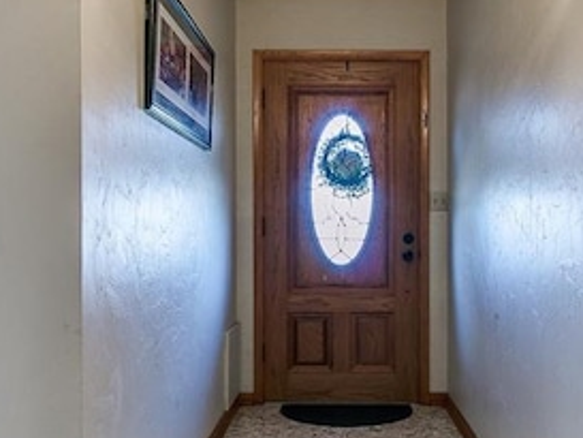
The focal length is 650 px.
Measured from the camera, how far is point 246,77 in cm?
385

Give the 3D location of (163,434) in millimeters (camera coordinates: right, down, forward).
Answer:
(-405, 702, 2187)

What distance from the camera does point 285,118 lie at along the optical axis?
3.89 metres

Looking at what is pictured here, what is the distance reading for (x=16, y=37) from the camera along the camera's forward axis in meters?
1.55

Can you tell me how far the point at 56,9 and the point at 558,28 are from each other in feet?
4.24

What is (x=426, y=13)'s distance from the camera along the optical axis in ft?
12.4

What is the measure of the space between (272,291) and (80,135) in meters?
2.46

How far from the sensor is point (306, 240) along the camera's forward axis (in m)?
3.91

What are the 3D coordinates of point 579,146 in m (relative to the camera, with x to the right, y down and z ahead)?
(0.74, -0.19, 1.61)

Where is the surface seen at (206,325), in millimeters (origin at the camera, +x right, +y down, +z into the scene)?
(-361, 471, 2946)

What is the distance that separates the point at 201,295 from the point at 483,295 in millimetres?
1217

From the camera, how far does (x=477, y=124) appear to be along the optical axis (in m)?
2.92

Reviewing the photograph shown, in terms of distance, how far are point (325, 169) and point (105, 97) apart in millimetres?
2305

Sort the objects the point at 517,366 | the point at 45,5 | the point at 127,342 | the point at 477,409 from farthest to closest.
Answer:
the point at 477,409, the point at 517,366, the point at 127,342, the point at 45,5

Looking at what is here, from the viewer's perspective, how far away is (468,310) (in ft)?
10.2

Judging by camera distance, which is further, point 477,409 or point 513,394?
point 477,409

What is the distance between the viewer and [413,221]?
3819mm

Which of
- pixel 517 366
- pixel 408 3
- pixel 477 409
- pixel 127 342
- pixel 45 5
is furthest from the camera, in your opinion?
pixel 408 3

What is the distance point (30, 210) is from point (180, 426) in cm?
119

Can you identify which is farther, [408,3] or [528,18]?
[408,3]

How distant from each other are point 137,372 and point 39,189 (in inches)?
25.5

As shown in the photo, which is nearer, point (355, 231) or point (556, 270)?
point (556, 270)

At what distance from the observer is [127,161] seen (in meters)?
1.85
